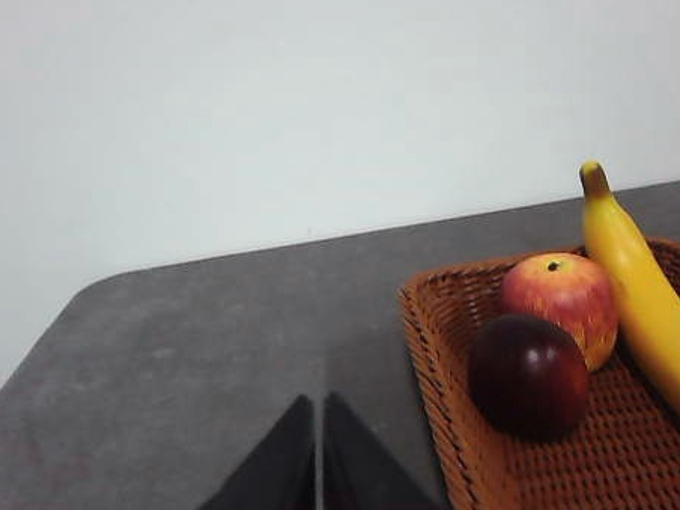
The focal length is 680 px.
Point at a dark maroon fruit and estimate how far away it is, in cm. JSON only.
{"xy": [530, 373], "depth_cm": 35.4}
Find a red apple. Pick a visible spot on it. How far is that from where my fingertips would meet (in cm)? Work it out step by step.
Where the fingertips would meet: pixel (325, 414), depth ≈ 12.3 cm
Red apple: pixel (560, 306), depth ≈ 39.7 cm
Ahead = object depth - fingertip depth = 39.7 - 12.3 = 27.4 cm
Right of the fingertips ≈ 13.8 cm
Down from the fingertips ≈ 0.3 cm
Distance = √(ahead² + right² + down²) = √(27.4² + 13.8² + 0.3²) = 30.7 cm
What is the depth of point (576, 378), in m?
0.358
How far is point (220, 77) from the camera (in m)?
0.687
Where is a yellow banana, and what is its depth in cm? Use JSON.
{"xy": [668, 318], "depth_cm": 38.6}
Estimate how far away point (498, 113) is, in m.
0.713
